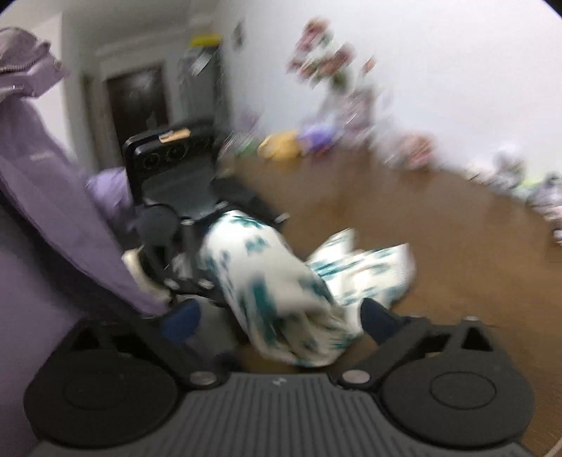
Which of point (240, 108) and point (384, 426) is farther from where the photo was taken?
point (240, 108)

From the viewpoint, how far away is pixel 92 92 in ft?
9.210

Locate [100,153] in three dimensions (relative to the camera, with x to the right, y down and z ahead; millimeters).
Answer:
(-2773, -1300, 3155)

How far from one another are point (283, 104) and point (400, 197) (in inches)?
66.13

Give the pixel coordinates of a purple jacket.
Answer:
(52, 211)

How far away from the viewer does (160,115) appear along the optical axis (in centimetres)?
348.5

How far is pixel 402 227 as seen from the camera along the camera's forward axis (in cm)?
43.2

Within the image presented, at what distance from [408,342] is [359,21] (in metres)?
1.322

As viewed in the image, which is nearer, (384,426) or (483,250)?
(384,426)

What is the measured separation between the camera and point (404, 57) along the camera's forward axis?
2.473 feet

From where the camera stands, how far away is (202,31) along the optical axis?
3.000 meters

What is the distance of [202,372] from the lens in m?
0.059

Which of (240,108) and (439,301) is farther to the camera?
(240,108)

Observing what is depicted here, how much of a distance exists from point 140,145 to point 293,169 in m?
0.611

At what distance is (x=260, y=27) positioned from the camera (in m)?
1.773

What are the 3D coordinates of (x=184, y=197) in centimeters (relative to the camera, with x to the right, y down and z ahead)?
(-10.6, -4.5, 26.8)

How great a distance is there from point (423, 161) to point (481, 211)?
0.316 meters

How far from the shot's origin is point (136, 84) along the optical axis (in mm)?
3142
